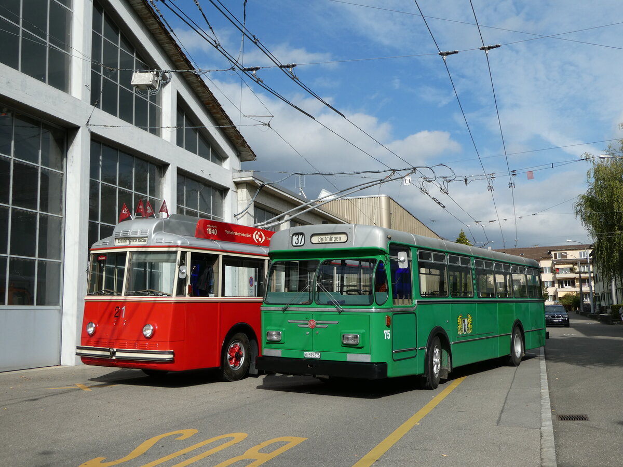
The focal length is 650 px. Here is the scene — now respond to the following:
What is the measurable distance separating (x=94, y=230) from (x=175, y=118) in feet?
21.1

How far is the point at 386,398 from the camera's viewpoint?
10516 millimetres

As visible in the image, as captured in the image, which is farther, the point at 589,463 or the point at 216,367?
the point at 216,367

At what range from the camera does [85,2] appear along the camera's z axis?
18891 mm

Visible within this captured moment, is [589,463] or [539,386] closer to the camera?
[589,463]

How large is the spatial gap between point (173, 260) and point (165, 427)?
4.13m

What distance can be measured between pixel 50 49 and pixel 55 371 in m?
8.61

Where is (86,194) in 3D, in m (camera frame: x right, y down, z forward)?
(-6.23, -1.09, 17.95)

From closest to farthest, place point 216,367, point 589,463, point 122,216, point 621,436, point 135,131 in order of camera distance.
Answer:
point 589,463
point 621,436
point 216,367
point 122,216
point 135,131

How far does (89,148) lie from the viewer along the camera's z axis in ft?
60.1

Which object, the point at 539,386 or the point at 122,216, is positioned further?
the point at 122,216

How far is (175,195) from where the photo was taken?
22625 millimetres

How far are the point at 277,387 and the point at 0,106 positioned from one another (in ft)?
32.8

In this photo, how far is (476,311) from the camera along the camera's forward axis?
1412cm

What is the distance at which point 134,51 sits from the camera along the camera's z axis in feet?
72.5

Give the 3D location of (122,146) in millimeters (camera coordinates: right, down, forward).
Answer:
(-5849, -2704, 19984)

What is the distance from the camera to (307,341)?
10.7 metres

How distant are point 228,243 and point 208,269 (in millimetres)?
973

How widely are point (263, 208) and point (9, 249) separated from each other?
49.2 feet

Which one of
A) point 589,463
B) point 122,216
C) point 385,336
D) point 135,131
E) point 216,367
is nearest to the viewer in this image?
point 589,463

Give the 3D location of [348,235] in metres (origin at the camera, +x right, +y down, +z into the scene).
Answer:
(0.61, 0.03, 10.64)

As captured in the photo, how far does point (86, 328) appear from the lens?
1196 cm

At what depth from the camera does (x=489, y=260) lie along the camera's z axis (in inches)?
606
